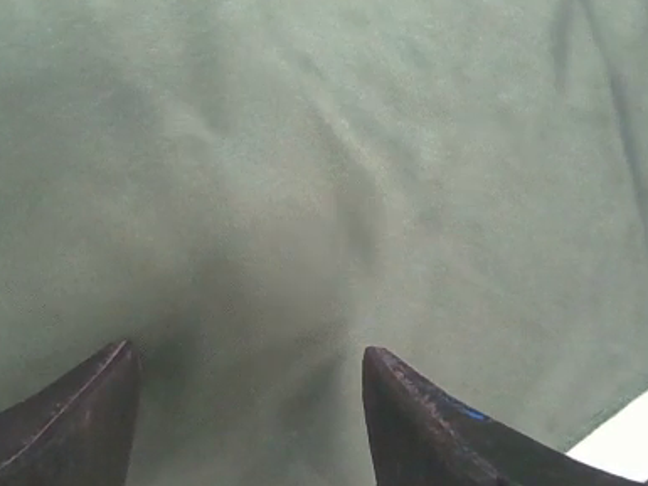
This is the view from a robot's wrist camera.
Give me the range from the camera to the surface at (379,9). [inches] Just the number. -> 6.1
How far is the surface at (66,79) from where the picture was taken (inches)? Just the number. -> 5.0
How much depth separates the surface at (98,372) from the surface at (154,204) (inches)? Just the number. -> 1.0
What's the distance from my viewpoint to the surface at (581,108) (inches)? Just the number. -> 7.5
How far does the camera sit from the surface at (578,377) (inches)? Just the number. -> 8.8
